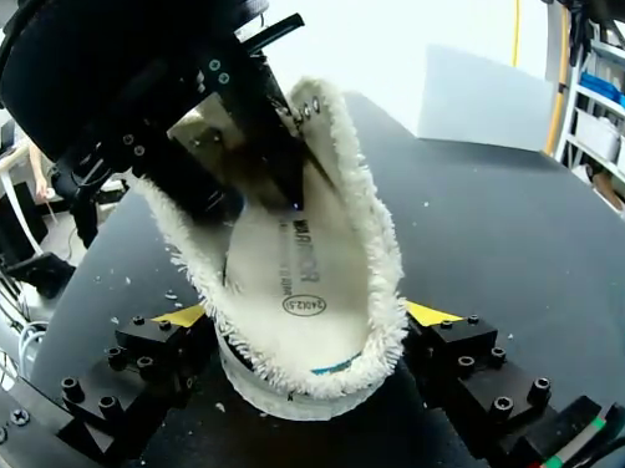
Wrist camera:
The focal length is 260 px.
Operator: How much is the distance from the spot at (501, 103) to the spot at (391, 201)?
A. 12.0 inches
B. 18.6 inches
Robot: A
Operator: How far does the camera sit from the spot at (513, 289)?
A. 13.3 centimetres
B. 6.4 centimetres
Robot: A
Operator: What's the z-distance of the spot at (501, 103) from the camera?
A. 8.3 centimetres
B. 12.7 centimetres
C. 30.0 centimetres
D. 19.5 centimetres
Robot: C
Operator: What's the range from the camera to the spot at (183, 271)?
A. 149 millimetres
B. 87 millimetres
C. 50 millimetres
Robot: A
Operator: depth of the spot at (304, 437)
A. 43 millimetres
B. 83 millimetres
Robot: B
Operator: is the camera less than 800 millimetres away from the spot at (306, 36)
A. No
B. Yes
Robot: A
